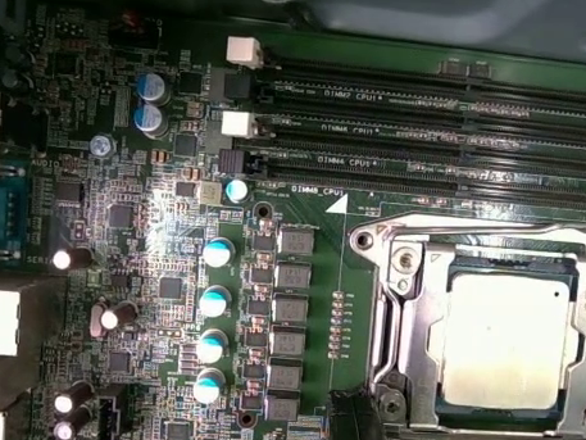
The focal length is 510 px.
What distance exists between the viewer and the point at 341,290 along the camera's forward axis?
0.533 ft

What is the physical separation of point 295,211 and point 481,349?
0.073 meters

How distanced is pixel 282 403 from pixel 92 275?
7.1 cm

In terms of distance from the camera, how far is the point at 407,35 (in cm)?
16.0

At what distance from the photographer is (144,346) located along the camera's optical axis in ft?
0.532

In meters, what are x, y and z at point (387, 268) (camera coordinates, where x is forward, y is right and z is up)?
(0.158, 0.030, -0.015)

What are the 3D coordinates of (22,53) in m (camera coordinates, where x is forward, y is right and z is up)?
(0.156, -0.080, 0.049)

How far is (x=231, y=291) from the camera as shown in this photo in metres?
0.162

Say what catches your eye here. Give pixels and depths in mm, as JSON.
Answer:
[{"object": "capacitors", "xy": [214, 304], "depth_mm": 153}, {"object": "cpu", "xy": [503, 344], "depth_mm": 155}]

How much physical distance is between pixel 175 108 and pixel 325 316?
0.264ft

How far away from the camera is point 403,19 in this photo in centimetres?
15.5

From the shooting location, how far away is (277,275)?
0.510 feet

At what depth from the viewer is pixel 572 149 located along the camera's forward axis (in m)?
0.160

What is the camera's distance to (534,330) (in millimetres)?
155

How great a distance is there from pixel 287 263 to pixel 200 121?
0.170ft
